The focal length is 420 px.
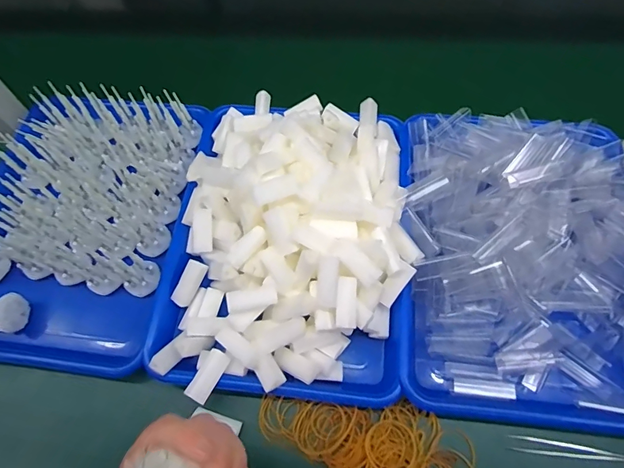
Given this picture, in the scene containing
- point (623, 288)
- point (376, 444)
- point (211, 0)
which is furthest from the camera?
point (211, 0)

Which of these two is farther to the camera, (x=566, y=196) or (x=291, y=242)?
(x=566, y=196)

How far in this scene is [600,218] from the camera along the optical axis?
16.23 inches

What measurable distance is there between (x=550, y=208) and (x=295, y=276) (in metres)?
0.268

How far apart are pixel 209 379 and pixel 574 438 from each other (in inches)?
13.42

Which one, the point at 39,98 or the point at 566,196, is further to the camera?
the point at 39,98

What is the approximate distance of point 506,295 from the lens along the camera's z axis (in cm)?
39.2

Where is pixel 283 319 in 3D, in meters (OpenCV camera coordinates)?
(-0.026, 0.077, 0.374)

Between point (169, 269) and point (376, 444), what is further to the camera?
point (169, 269)

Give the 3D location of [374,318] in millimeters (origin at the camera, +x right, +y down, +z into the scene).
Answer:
(62, 83, 412)

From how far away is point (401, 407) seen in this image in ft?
1.265

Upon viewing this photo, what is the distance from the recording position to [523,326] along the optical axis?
394 mm

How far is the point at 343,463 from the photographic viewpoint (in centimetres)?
36.1

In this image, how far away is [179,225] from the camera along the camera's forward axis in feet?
1.468

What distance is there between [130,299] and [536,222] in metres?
0.428

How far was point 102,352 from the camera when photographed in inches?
16.59

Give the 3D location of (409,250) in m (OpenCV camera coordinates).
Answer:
(0.095, 0.016, 0.409)

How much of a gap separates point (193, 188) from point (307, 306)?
20.0 centimetres

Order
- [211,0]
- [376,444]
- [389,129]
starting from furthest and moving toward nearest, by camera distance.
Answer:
[211,0]
[389,129]
[376,444]

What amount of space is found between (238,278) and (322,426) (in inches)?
6.20

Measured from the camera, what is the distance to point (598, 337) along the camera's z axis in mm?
409

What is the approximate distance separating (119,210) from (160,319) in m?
0.147

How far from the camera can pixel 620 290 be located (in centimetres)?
41.3
